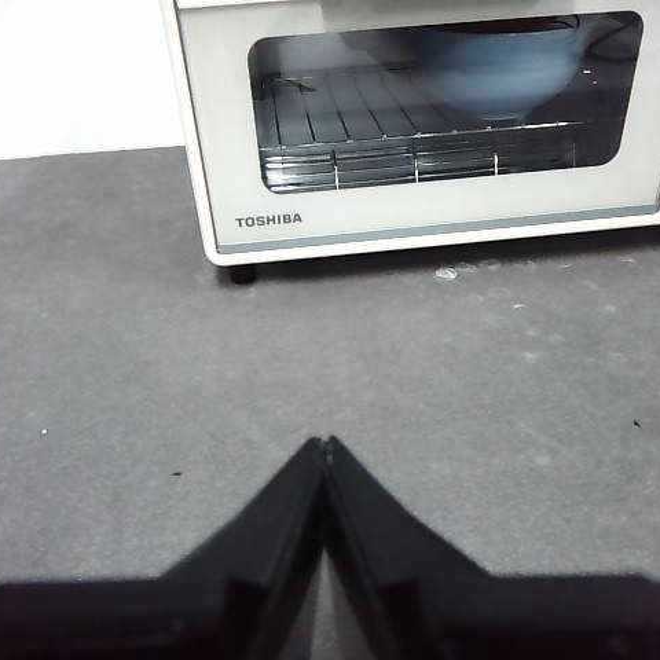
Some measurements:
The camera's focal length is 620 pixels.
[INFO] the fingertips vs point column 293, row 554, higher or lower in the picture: higher
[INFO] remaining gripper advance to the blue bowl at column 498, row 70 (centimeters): 28.0
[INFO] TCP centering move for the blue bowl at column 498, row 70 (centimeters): 9.9 to the right, 8.5 up
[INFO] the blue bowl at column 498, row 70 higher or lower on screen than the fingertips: higher
